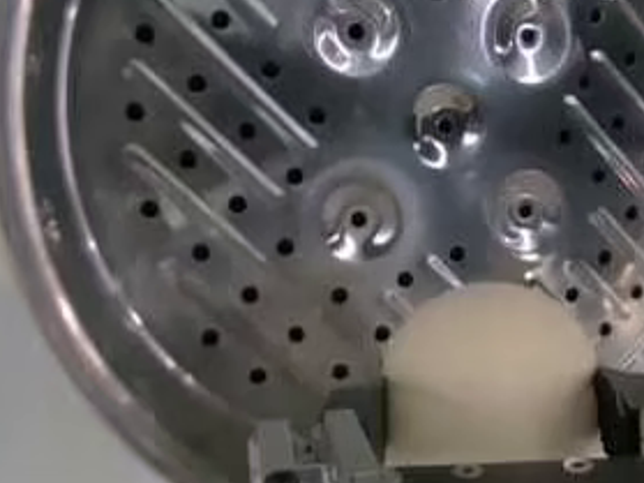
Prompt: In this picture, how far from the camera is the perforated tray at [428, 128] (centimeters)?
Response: About 31 centimeters

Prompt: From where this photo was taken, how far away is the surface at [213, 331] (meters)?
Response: About 0.32 meters

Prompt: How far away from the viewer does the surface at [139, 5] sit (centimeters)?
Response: About 28 centimeters

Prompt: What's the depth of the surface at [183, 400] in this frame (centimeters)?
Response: About 29 centimeters

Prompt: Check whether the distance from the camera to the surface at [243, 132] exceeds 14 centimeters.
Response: Yes

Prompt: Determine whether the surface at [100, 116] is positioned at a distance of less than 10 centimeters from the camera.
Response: No

